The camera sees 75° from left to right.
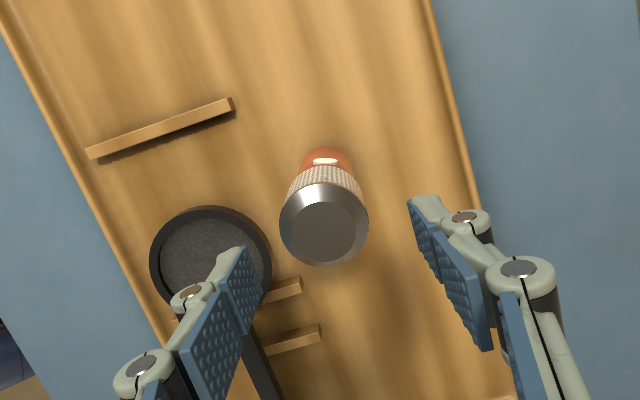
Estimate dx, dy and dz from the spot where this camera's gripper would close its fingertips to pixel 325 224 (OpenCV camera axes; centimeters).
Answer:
(-0.2, -1.4, 3.9)

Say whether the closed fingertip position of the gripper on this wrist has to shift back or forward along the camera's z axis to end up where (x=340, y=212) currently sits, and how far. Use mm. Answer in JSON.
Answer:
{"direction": "forward", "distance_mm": 37}

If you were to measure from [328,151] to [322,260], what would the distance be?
0.12 meters

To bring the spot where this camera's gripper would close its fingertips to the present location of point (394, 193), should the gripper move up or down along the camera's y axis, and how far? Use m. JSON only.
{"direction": "up", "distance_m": 0.032}

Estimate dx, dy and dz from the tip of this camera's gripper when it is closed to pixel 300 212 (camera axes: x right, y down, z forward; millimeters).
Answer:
(-15, -20, 38)

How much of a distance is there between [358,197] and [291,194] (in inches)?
1.35

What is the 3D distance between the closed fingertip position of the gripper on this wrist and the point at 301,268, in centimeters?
20.4

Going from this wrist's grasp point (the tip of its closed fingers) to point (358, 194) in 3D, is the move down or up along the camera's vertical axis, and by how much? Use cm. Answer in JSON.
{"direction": "up", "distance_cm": 2.9}

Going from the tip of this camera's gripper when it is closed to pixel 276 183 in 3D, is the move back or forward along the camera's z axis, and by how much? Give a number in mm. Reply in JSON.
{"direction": "forward", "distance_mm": 178}

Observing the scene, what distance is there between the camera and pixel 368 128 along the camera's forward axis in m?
0.33

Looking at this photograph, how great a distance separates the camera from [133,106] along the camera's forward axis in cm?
33.1

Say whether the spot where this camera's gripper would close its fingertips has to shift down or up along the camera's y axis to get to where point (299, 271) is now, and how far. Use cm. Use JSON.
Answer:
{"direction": "down", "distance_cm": 3.6}

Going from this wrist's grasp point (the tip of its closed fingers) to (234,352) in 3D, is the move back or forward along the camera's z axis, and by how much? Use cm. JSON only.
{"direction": "back", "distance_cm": 2.3}

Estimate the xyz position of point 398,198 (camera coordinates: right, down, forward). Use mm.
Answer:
(65, -1, 348)

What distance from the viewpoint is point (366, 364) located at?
1.294 ft

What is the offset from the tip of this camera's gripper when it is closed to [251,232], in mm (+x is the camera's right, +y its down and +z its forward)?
(-59, -1, 161)

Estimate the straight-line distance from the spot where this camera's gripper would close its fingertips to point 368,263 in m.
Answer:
0.20

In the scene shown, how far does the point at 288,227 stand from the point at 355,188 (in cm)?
4.3

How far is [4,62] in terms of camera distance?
0.33 m

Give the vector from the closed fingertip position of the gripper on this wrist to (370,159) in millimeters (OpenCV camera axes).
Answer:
(36, -59, 171)
